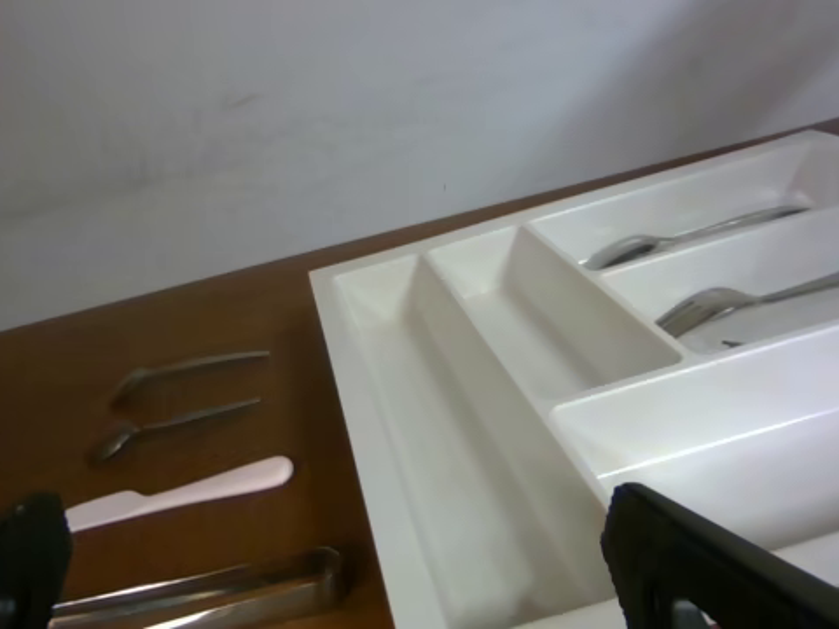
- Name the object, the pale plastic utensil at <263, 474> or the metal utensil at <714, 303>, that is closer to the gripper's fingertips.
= pale plastic utensil
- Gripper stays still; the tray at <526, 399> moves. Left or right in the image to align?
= left
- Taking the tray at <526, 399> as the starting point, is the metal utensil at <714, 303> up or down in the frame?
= up
